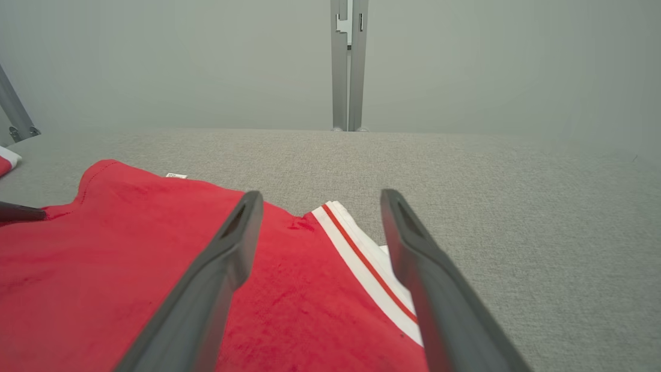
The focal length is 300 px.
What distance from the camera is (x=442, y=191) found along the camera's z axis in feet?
1.062

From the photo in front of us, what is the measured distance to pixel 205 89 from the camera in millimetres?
741

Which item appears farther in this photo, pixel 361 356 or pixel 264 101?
pixel 264 101

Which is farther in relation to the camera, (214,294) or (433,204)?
(433,204)

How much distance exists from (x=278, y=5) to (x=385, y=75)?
0.934ft

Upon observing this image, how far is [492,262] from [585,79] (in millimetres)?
648

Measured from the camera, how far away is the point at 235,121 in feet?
2.592

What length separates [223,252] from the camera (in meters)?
0.079

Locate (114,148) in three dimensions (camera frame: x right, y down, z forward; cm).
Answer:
(-32.8, -5.6, 42.0)

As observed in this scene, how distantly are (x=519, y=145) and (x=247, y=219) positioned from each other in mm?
447

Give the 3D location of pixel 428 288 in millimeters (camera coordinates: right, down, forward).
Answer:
(23, 25, 74)

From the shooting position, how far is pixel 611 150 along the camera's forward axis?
421 millimetres

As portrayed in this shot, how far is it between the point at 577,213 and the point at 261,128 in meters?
0.679

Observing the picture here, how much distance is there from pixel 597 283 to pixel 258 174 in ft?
1.068

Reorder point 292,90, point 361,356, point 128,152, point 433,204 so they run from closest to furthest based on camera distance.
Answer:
point 361,356 < point 433,204 < point 128,152 < point 292,90

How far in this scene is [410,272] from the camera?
0.269 ft

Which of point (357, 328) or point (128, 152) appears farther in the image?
point (128, 152)

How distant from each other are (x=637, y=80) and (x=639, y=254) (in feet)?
2.005

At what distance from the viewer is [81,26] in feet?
2.190

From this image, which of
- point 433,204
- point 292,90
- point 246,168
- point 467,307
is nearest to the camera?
point 467,307

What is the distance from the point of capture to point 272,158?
38.3cm

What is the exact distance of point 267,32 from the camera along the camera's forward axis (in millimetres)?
653

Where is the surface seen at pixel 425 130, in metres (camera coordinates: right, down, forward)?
(0.239, -0.140, 0.759)
